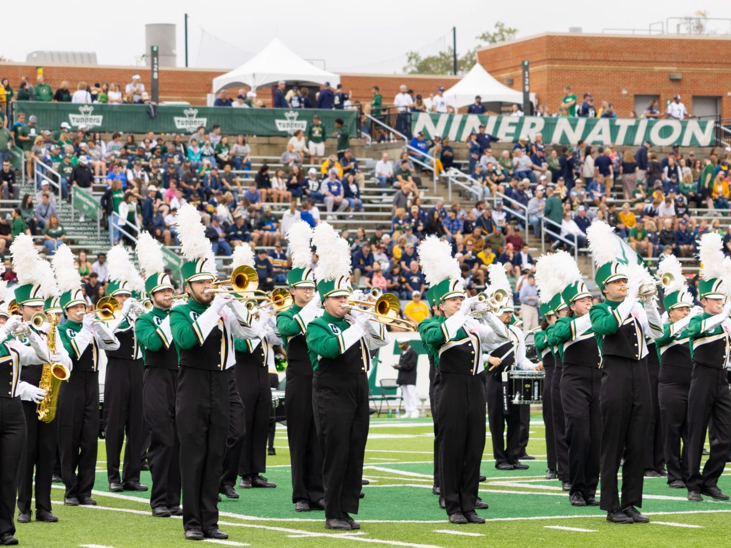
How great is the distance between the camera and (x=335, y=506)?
12555 mm

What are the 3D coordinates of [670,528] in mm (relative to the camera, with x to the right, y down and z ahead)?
(2115, 1762, 12711)

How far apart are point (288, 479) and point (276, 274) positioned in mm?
12044

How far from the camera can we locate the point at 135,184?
103ft

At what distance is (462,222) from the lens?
32.5 meters

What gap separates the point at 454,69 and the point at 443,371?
5001 centimetres

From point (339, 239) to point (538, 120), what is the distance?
85.8 feet

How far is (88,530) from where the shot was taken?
1245 cm

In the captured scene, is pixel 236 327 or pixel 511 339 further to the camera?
pixel 511 339

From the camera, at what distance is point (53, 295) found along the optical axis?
13800 millimetres

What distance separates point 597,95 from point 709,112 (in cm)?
357

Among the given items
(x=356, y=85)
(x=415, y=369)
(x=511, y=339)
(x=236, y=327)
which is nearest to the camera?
(x=236, y=327)

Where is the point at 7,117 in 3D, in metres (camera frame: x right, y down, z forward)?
(-6.73, -2.94, 33.80)

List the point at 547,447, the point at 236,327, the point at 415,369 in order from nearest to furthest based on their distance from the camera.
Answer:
1. the point at 236,327
2. the point at 547,447
3. the point at 415,369

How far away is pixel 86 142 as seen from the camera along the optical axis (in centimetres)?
3343

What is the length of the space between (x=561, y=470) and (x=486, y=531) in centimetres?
347

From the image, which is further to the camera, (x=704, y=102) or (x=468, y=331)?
(x=704, y=102)

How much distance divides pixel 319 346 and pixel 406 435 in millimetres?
10266

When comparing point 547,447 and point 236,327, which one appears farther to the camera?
point 547,447

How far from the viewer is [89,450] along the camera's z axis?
1420cm

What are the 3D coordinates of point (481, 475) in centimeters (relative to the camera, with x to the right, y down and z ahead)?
(104, 181, 1634)

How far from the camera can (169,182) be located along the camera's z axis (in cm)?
3175

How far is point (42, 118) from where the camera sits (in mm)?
34130
